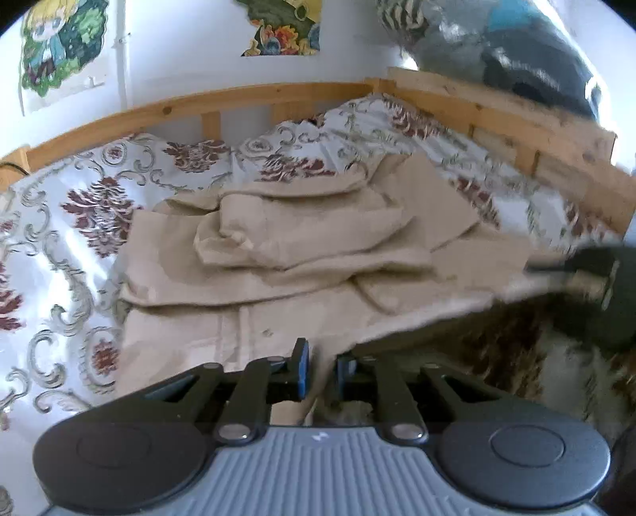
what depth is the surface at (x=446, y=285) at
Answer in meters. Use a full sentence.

In this image, the depth of the surface at (x=446, y=285) is roughly 0.337 m.

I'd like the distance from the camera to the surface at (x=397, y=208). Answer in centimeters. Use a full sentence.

The surface at (x=397, y=208) is at a depth of 41.3 cm.

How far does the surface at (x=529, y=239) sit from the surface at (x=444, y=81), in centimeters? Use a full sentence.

A string stretched from the surface at (x=444, y=81) to the surface at (x=529, y=239) would measure 52.3 cm.

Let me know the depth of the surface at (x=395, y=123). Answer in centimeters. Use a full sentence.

The range from the camera to the surface at (x=395, y=123) is 61.9 cm.

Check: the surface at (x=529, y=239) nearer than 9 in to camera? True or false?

false

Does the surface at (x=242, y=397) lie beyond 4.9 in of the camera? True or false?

false

